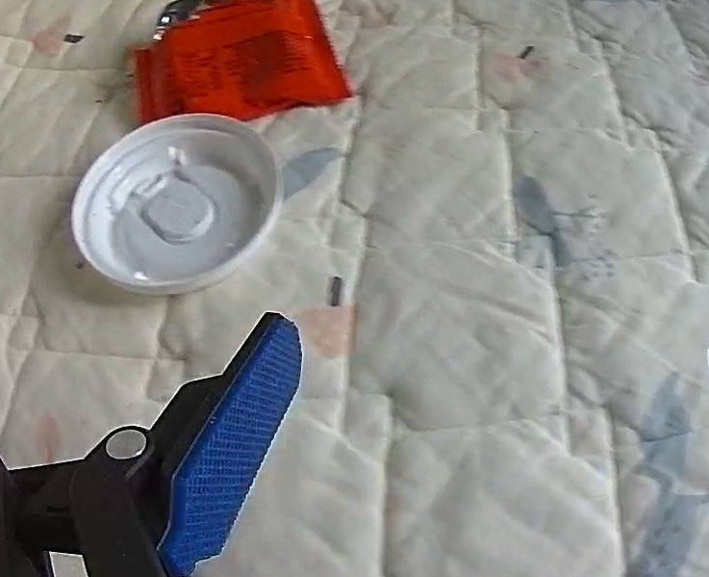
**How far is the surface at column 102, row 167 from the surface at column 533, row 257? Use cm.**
approx 19.7cm

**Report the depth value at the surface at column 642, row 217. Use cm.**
Somewhere near 23.6cm.

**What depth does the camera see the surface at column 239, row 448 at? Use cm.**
9.8cm or so.

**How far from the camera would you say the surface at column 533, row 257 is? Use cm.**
That's 23.2cm.

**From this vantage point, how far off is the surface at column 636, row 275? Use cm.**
Estimated at 22.1cm.

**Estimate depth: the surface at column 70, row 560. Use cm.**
That's 18.1cm.

